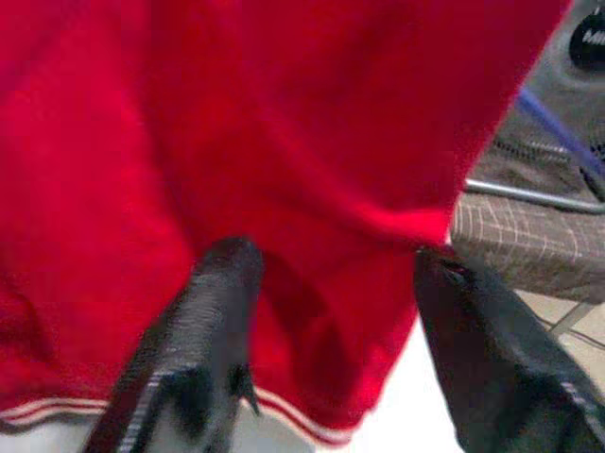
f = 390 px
Which has the larger distance to the camera, the point at x=388, y=15 or the point at x=220, y=333?
The point at x=388, y=15.

Given the point at x=199, y=310 and the point at x=437, y=157, return the one closer to the camera.
The point at x=199, y=310.

Between the point at x=453, y=141 and the point at x=516, y=433, what's closest to the camera?
The point at x=516, y=433.

What's the as-the-crow-flies distance from the point at x=462, y=316 to the point at x=437, y=157? No need to be exact. Say it as you would aloud.
Four centimetres.

